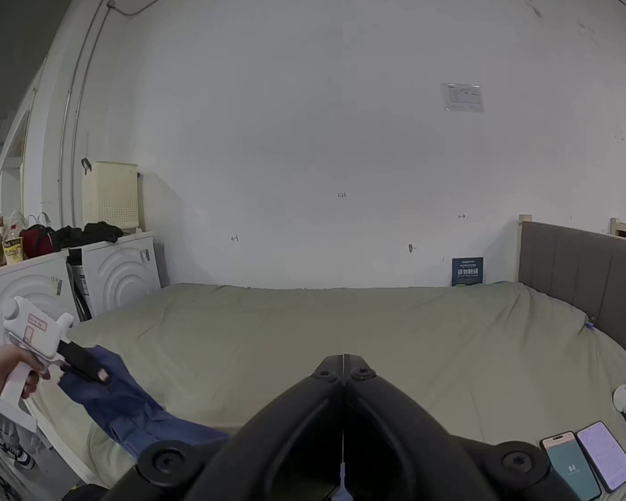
[request] Pixel x=523, y=283 farther than pixel x=528, y=400 by?
[reply] 59.0 cm
[request] Estimate how far from the lens pixel x=225, y=423 is.
[reply] 42.3 cm
[request] Work out how far pixel x=188, y=63 is from the camera's viewpoint.
[reply] 138.5 cm
